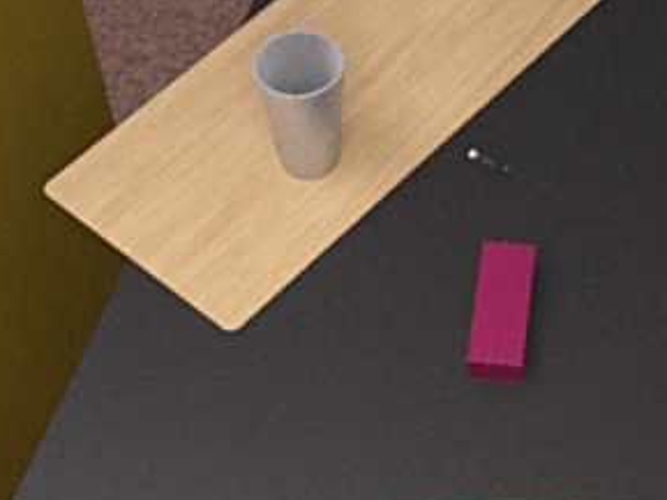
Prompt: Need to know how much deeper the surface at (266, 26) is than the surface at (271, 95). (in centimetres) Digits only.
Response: 19

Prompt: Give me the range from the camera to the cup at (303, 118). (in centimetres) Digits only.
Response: 126

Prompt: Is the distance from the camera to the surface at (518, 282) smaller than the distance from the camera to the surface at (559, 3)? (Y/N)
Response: Y.

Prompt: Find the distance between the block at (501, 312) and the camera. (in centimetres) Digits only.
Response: 122

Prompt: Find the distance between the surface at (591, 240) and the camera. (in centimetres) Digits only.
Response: 128

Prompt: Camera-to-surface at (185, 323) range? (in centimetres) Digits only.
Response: 126

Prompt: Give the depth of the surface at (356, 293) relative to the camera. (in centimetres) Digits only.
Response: 126

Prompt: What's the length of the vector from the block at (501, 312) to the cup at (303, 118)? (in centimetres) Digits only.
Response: 21

